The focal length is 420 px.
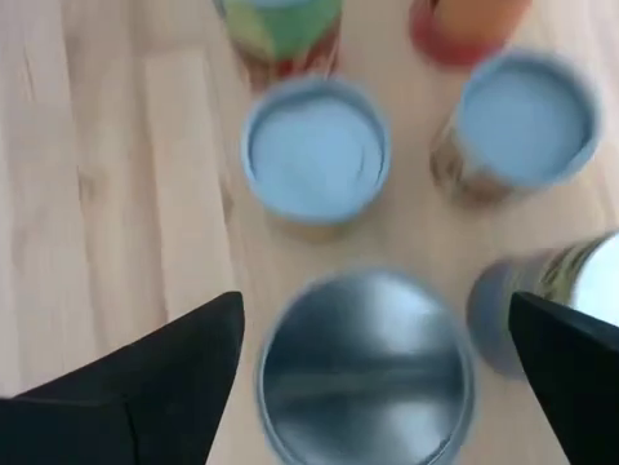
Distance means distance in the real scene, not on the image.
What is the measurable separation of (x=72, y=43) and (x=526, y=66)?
0.296 meters

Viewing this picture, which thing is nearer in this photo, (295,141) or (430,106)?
(295,141)

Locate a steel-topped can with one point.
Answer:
(366, 368)

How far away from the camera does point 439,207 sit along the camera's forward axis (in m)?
0.270

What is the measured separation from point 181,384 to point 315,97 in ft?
0.473

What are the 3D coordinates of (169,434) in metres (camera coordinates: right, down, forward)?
(-0.023, 0.033, 0.070)

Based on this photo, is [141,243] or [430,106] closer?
[430,106]

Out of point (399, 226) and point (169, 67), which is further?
point (169, 67)

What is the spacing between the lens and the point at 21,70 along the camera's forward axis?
0.304 metres

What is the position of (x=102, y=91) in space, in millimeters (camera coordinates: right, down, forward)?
(-141, -97, 299)

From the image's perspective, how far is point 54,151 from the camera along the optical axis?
0.293m

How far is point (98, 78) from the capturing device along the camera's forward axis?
301 mm

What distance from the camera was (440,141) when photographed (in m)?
0.217

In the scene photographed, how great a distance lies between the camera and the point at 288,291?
269 millimetres

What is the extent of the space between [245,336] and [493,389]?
0.517ft

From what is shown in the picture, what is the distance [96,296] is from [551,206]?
30.4 centimetres

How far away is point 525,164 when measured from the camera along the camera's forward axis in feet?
0.578

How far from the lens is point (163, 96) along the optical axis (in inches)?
11.67
